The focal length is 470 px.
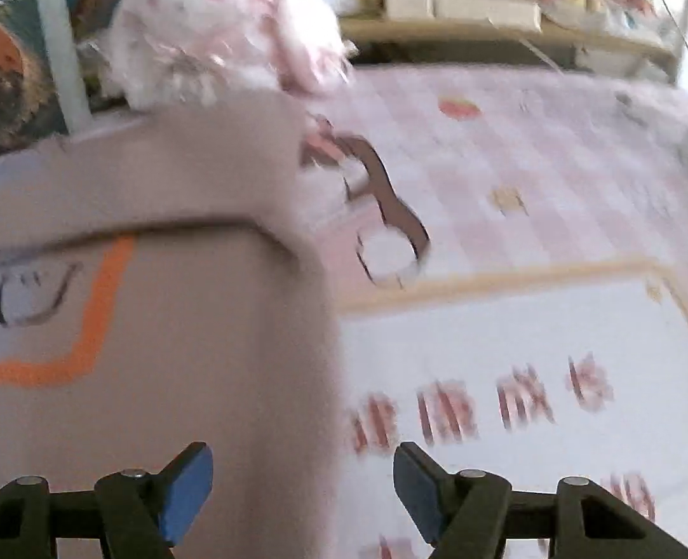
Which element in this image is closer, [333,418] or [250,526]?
[250,526]

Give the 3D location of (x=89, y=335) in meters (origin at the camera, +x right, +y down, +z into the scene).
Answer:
(-0.136, 0.027, 0.227)

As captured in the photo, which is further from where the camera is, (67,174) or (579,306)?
(67,174)

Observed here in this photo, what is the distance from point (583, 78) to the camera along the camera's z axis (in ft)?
1.512

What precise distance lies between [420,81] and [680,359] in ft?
1.128

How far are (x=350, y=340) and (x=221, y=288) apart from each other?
74 millimetres

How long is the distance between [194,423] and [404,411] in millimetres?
91

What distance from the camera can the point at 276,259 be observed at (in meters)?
0.255

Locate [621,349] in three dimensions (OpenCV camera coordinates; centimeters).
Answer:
(14.6, 3.2, 21.5)

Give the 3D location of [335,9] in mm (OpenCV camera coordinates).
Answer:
(-3, -308, 478)

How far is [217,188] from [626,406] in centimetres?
27.4

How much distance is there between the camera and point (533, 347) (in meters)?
0.219

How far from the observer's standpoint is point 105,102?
458mm

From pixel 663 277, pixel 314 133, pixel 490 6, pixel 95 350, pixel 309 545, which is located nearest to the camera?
pixel 309 545

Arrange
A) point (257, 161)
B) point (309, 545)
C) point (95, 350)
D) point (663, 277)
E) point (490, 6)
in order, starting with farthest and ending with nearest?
point (490, 6), point (257, 161), point (663, 277), point (95, 350), point (309, 545)

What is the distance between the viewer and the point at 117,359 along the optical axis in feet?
0.706

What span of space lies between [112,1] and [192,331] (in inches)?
17.92

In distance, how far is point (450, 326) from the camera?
0.230 meters

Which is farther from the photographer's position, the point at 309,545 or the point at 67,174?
the point at 67,174

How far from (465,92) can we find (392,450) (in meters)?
0.353

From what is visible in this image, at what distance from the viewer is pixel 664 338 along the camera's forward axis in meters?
0.219

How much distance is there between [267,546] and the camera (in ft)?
0.502

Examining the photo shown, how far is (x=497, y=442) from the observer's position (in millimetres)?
186
